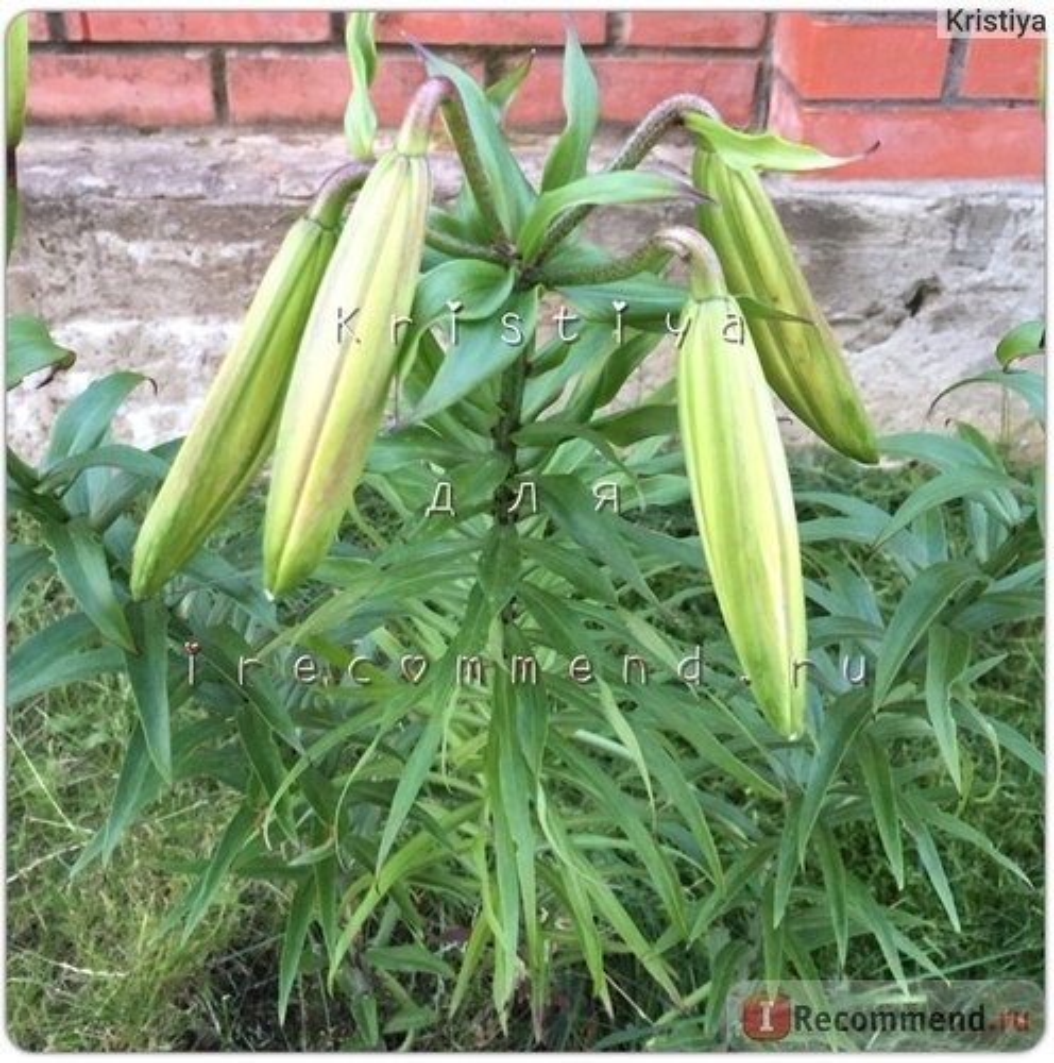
Which of pixel [774, 604] or the red brick @ [919, 141] is the shorter distance from the camera? Answer in a sentence. -> For pixel [774, 604] versus the red brick @ [919, 141], closer to the camera is pixel [774, 604].
what is distance of pixel [334, 811] to the camera
Give it in feet. Answer in a sentence. -> The estimated depth of pixel [334, 811] from the camera is 5.8 feet.
Now find how far pixel [823, 364] is from the red brick @ [919, 141]. Give it in feet. Answer in a sentence. -> The vector from the red brick @ [919, 141] to pixel [823, 364] has a length of 2.2 feet.
Determine the distance from pixel [228, 402] to pixel [334, 811]. Give it in feet. Answer in a sentence. -> The 3D distance between pixel [228, 402] and pixel [334, 811] comes to 1.9 feet.
If I'm looking through this camera, how far away is pixel [823, 364] (feet)? Answer in a sentence. -> Seen from the camera, pixel [823, 364] lies at a depth of 4.4 feet.
